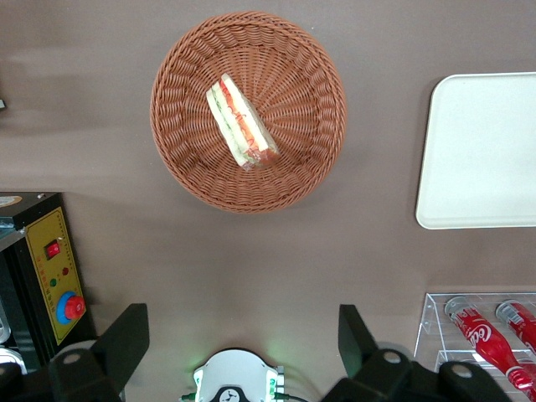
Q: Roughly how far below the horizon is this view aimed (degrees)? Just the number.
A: 70
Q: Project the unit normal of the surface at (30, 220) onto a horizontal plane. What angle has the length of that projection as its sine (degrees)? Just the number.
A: 87
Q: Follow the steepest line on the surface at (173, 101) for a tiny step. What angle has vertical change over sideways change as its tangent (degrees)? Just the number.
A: 60
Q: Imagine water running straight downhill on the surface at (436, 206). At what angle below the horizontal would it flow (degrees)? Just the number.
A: 0
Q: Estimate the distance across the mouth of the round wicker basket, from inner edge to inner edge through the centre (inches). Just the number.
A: 10.7
